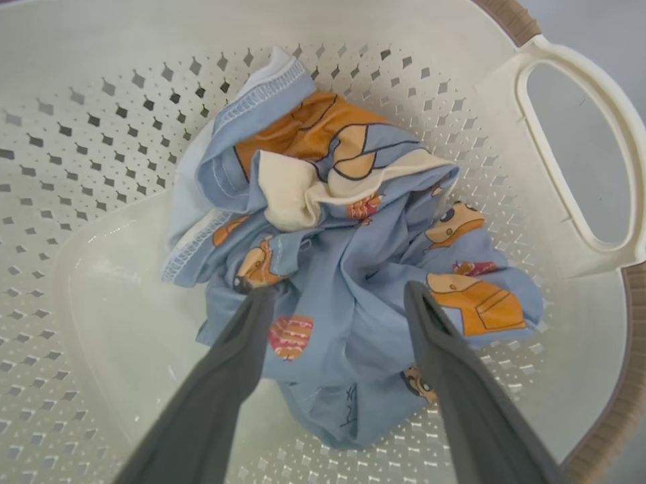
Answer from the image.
closer: point (531, 34) or point (68, 306) = Point (531, 34)
the clothes at (349, 255) observed depth = 13.5 centimeters
depth of the basket at (642, 349) = 12.8 centimeters
point (587, 265) distance to camera = 14.6 centimeters
depth at point (428, 50) = 15.1 centimeters
point (579, 372) observed depth = 14.5 centimeters
depth reading for point (569, 427) = 13.4 centimeters
